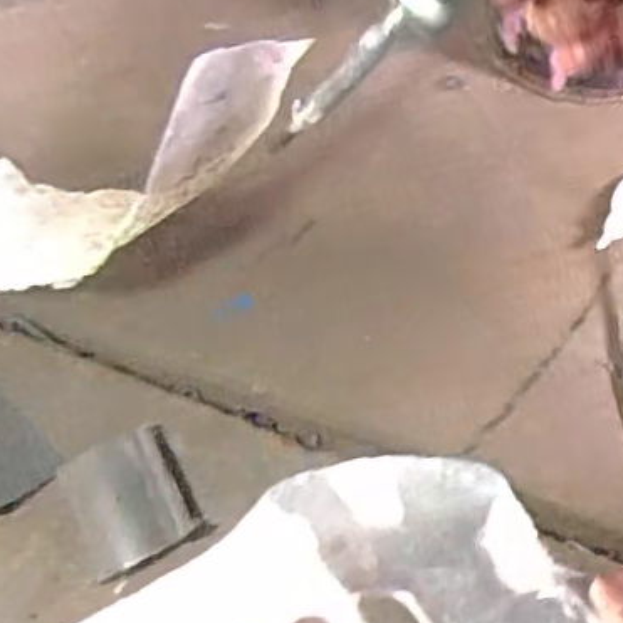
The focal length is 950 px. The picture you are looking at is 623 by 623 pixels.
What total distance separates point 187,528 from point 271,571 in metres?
0.245

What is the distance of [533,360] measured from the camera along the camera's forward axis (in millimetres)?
587

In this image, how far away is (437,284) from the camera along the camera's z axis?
2.079 ft

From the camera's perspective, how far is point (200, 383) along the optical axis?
0.610 metres

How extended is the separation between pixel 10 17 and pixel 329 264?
1.152 ft

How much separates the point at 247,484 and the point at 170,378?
0.318 ft

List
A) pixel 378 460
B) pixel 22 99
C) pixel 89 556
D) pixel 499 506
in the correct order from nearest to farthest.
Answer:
pixel 499 506, pixel 378 460, pixel 89 556, pixel 22 99

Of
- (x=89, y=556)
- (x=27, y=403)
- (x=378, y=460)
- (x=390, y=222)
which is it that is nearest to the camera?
(x=378, y=460)

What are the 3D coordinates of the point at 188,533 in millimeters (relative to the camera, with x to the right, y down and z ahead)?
(-69, 126, 536)

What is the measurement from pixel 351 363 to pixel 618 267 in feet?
0.606

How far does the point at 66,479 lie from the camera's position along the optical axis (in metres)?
0.565

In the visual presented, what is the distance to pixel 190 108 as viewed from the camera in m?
0.514

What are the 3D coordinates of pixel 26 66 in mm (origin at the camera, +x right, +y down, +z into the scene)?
(-216, -185, 753)

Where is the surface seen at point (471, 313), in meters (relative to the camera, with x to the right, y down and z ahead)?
(0.105, 0.002, 0.616)

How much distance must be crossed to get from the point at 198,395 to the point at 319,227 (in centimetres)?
14.7

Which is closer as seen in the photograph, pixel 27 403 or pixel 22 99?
pixel 27 403

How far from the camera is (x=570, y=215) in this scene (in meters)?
0.640

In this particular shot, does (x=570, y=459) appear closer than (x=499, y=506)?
No

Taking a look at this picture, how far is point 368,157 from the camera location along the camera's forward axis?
0.676 m

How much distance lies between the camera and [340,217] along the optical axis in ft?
2.180

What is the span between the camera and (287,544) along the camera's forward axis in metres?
0.298

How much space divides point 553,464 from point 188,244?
29.1 cm

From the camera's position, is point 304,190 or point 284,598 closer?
point 284,598
